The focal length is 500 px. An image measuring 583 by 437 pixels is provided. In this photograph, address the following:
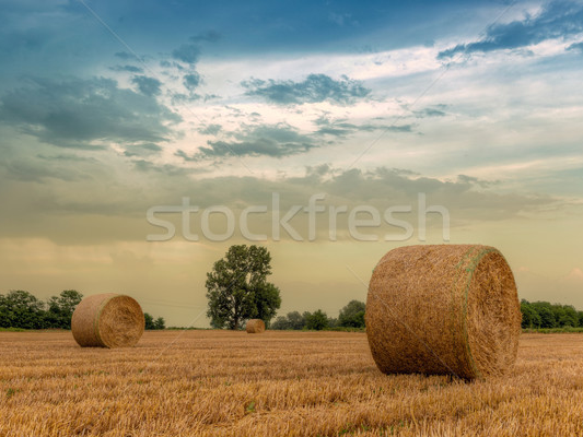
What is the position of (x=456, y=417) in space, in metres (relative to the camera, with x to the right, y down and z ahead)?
(1.73, 2.10, 5.18)

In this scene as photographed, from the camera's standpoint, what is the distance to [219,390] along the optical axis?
6499 millimetres

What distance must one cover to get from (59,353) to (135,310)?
4.39 metres

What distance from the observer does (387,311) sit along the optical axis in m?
8.91

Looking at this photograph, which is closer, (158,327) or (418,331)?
(418,331)

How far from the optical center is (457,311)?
817 cm

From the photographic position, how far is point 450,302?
8256 mm

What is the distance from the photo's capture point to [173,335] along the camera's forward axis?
98.1ft

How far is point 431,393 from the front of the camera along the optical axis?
6508 mm

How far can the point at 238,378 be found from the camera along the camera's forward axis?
25.8 feet

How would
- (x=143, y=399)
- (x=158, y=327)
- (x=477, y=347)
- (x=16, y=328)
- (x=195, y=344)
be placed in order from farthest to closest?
(x=158, y=327), (x=16, y=328), (x=195, y=344), (x=477, y=347), (x=143, y=399)

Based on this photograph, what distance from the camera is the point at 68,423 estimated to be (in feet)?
15.5

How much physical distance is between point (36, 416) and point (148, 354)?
8774mm

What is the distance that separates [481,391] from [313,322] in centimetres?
4467

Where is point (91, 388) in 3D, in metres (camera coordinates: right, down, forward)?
(-2.73, 2.32, 6.80)

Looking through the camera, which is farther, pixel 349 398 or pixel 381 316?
pixel 381 316

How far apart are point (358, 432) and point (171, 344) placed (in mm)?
15109

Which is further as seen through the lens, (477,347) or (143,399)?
(477,347)

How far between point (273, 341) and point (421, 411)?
59.7 feet

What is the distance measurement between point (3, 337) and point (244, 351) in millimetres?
19221

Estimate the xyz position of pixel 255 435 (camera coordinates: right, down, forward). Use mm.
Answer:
(-308, 1861, 4253)

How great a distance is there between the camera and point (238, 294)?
178 ft

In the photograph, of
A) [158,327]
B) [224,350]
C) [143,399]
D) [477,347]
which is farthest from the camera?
[158,327]
